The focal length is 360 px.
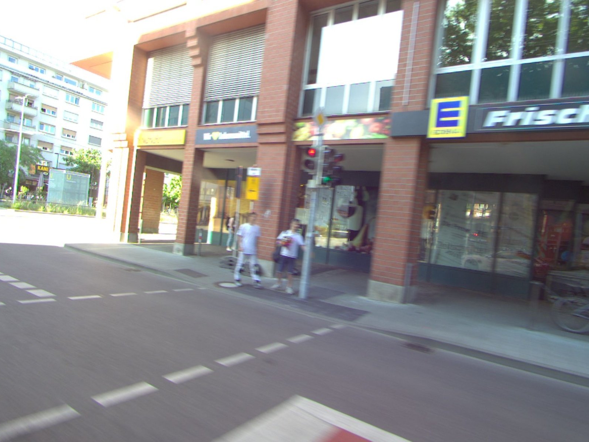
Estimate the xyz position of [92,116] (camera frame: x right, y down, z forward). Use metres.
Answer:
(-35.06, -17.33, 63.02)

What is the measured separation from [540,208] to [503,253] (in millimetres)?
1565

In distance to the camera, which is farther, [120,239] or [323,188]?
[120,239]

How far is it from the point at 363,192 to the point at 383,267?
5250mm

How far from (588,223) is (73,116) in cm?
6931

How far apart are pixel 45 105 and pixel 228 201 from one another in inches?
2207

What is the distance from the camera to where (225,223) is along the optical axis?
15.5 metres

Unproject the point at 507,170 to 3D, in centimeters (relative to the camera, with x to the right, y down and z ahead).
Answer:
(605, -138, 1042)

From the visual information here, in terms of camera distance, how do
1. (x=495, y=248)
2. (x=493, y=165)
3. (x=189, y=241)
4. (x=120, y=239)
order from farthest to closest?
(x=120, y=239) → (x=189, y=241) → (x=495, y=248) → (x=493, y=165)

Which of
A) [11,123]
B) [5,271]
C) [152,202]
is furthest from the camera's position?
[11,123]

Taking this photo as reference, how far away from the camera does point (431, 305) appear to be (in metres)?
8.48

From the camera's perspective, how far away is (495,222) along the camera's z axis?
1108cm

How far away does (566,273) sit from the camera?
10.4m

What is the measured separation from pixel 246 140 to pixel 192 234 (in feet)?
12.6

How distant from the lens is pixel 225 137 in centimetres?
1184

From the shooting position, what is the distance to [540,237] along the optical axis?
35.7ft

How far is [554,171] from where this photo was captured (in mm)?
9888

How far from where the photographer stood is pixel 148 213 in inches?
781

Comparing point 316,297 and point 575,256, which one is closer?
point 316,297

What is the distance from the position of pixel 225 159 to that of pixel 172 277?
6.11m

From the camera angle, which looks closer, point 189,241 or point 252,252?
point 252,252

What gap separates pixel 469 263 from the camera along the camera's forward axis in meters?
11.4

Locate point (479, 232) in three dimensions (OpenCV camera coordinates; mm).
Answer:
(5732, 358, 11326)
